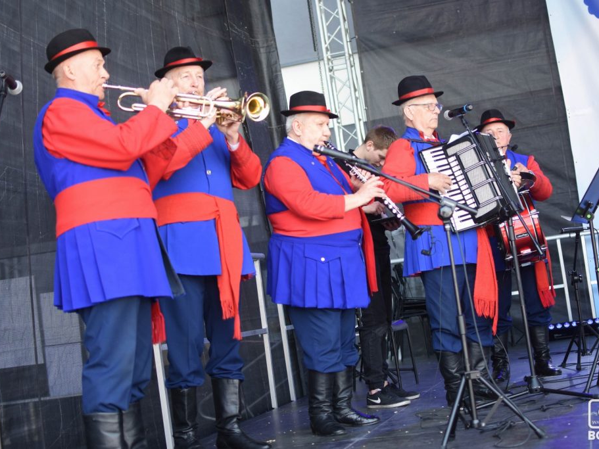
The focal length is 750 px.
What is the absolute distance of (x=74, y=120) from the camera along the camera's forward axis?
2.49 m

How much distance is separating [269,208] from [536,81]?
4.33 metres

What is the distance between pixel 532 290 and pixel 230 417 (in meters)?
2.53

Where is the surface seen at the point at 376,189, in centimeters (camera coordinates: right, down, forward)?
(36, -16, 348)

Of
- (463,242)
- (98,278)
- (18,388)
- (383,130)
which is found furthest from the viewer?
(383,130)

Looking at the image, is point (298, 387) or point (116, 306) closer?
point (116, 306)

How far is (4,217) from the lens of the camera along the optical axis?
2.98 meters

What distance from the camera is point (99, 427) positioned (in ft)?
8.09

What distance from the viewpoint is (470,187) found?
3.66 metres

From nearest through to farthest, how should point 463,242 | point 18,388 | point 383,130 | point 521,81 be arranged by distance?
point 18,388 → point 463,242 → point 383,130 → point 521,81

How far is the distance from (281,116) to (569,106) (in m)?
3.15

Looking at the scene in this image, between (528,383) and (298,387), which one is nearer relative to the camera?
(528,383)

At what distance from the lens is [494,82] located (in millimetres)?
7256

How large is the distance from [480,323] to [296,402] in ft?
5.45

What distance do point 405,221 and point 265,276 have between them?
212cm

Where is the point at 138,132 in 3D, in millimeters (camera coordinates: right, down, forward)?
(-543, -310, 2532)

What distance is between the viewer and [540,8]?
283 inches

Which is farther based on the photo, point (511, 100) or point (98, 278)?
point (511, 100)

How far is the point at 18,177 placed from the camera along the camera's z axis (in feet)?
10.1

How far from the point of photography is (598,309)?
7.36 metres

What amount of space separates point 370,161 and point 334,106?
2832 mm

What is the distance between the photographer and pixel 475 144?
364cm

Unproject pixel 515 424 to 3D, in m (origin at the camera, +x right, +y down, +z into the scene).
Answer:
(0.93, 0.86, 3.24)
